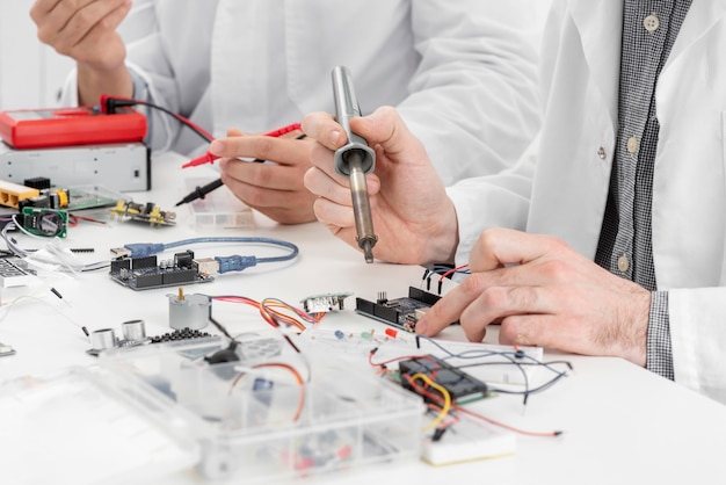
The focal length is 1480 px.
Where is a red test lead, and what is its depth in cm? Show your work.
Position in the image: (213, 157)
Edge pixels: (182, 167), (299, 124)
Span in pixels = sqrt((299 - 182)^2 + (167 - 124)^2) = 125 px
Real span ≈ 13.4 cm
Depth = focal length * real span / span in pixels = 1480 * 13.4 / 125 = 158.7 cm
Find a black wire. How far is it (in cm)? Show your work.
Position in the image: (512, 361)
Edge pixels: (416, 341), (565, 376)
Span in pixels = sqrt((565 - 416)^2 + (376 - 341)^2) = 153 px
Real span ≈ 11.5 cm
Depth = focal length * real span / span in pixels = 1480 * 11.5 / 153 = 111.2 cm
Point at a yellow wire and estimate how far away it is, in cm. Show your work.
Position in the image: (442, 392)
Edge pixels: (425, 374), (442, 420)
Span in pixels = sqrt((442 - 425)^2 + (420 - 374)^2) = 49 px
Real span ≈ 3.4 cm
Depth = focal length * real span / span in pixels = 1480 * 3.4 / 49 = 102.7 cm
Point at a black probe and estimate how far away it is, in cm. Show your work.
Position in the image: (201, 192)
Edge pixels: (176, 204), (220, 181)
Span in pixels = sqrt((220 - 176)^2 + (204 - 181)^2) = 50 px
Real span ≈ 5.4 cm
Depth = focal length * real span / span in pixels = 1480 * 5.4 / 50 = 159.8 cm
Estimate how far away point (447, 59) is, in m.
1.82
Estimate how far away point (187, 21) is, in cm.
204.8
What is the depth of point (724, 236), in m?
1.38
